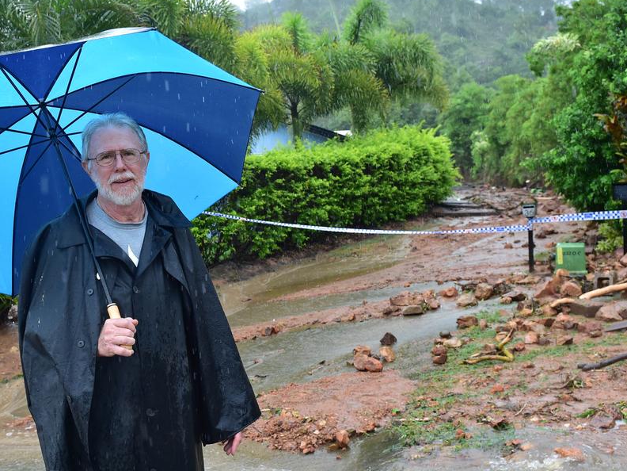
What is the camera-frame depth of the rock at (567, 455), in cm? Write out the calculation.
Edges: (554, 452), (584, 456)
Real span across the line of sight ≈ 16.2 cm
Span in pixels = sqrt((584 - 554)^2 + (456 - 452)^2) = 30 px
Focal length ≈ 750 px
Distance from the camera = focal length * real span / span in pixels = 750 * 16.2 / 30 = 405.0 cm
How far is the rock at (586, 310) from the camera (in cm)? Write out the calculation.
Edges: (569, 305), (599, 309)
Real span across the line of sight ≈ 27.3 cm
Span in pixels = sqrt((599 - 569)^2 + (309 - 305)^2) = 30 px
Distance from the camera = focal length * real span / span in pixels = 750 * 27.3 / 30 = 682.5 cm
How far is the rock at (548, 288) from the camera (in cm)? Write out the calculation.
Edges: (538, 298), (564, 276)
Real span across the line of sight ≈ 34.7 cm
Span in pixels = sqrt((564 - 538)^2 + (298 - 276)^2) = 34 px
Distance from the camera = focal length * real span / span in pixels = 750 * 34.7 / 34 = 765.4 cm
